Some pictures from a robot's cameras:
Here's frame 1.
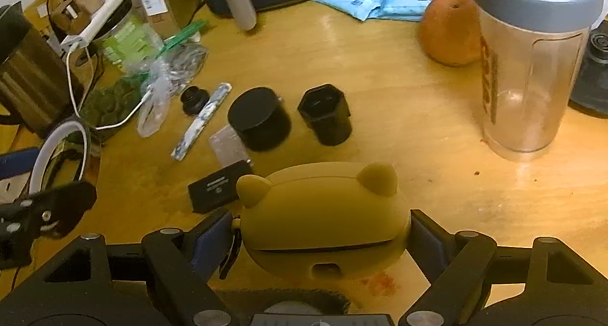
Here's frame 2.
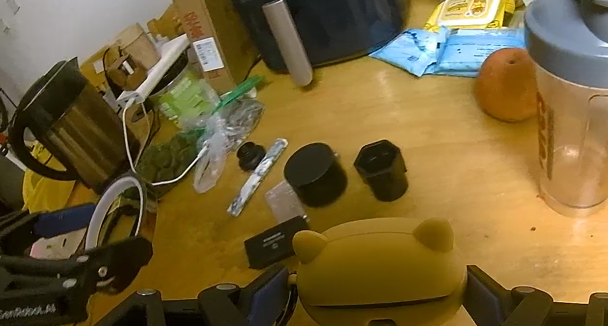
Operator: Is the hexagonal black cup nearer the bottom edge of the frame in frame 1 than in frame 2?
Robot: No
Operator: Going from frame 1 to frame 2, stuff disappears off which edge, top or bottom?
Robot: Bottom
